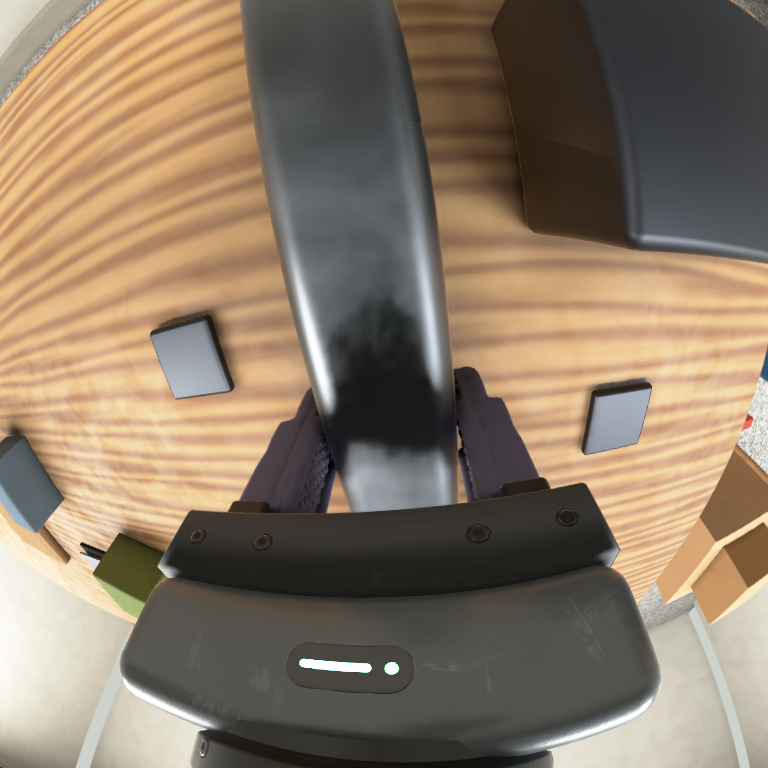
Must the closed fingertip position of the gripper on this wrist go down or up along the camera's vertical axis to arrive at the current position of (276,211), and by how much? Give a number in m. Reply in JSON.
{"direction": "up", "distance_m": 0.058}

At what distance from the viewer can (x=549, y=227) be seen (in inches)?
4.61

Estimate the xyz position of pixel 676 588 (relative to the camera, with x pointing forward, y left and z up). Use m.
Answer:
(1.049, -1.552, -1.085)

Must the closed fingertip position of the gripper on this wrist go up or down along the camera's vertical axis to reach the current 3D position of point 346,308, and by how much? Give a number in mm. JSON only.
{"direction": "up", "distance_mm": 30}

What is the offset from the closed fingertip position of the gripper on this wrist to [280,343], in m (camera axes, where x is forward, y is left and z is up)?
(0.028, 0.063, 0.031)

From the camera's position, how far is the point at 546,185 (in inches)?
4.23

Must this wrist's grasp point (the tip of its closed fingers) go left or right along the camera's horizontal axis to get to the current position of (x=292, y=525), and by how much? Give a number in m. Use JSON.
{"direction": "left", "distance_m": 0.024}

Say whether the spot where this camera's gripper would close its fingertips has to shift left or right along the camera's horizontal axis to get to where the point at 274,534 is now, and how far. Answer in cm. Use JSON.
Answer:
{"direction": "left", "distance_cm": 2.8}

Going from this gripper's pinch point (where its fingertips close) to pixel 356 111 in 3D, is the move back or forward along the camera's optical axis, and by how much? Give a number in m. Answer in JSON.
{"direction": "back", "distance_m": 0.085}

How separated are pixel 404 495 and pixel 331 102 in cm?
13.6

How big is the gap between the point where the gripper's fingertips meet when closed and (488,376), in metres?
0.064

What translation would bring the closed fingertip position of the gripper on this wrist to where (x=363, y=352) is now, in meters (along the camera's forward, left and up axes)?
(-0.052, 0.011, 0.018)

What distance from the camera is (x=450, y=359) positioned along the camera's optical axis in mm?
106

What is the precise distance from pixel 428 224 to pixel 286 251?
0.041m

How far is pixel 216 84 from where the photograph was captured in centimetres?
11.2

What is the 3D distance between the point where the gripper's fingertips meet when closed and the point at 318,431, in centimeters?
4.5

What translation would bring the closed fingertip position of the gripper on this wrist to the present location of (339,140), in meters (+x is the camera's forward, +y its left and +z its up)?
(-0.081, 0.017, 0.074)

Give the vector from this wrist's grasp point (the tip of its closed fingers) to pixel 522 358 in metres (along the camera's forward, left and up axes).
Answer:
(0.025, -0.073, 0.023)

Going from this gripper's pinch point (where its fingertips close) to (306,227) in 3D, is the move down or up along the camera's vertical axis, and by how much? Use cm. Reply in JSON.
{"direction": "up", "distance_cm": 5.2}

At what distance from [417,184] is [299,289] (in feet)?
0.147
